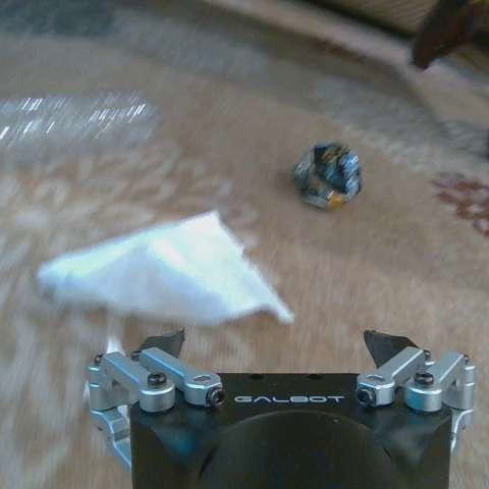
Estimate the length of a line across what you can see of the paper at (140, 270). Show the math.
Actual span ≈ 18.8 cm
Edge pixels: (37, 273), (255, 267)
Span in pixels = sqrt((255 - 37)^2 + (273 - 267)^2) = 218 px
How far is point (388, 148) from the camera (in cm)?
74.9
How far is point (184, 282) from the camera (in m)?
0.297
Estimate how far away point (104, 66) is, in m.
0.638
